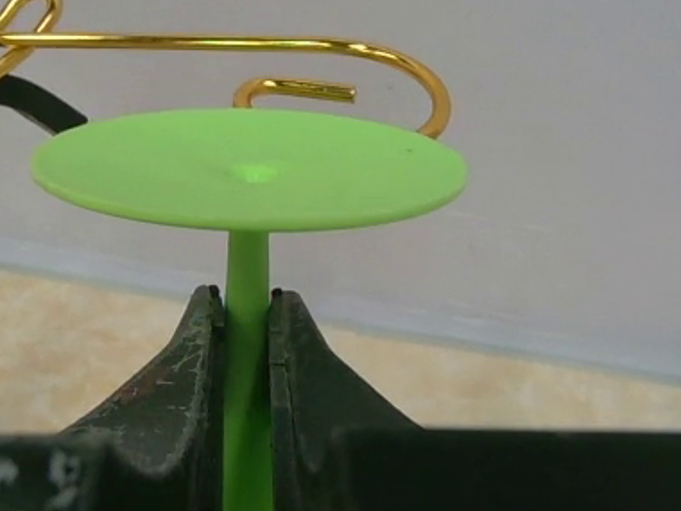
depth check: the spot at x=490, y=303 vs the spot at x=579, y=142, which is farther
A: the spot at x=490, y=303
B: the spot at x=579, y=142
Answer: A
Which is closest to the camera between the spot at x=316, y=190 and the spot at x=400, y=329?
A: the spot at x=316, y=190
B: the spot at x=400, y=329
Answer: A
Need the camera-distance difference: the spot at x=296, y=242 minus the spot at x=617, y=76.
A: 5 inches
B: 3 inches
C: 2 inches
D: 8 inches
Answer: A
The spot at x=146, y=372 is how far from the camera?
A: 3 inches
B: 4 inches
Answer: B
Compute the norm of the vector from the spot at x=400, y=329 to the spot at x=316, y=190.
A: 57 inches
B: 29 inches
C: 15 inches
Answer: C
Report the point-to-point distance between the spot at x=617, y=76 and the spot at x=146, y=372.
A: 8 inches
B: 13 inches
Answer: B
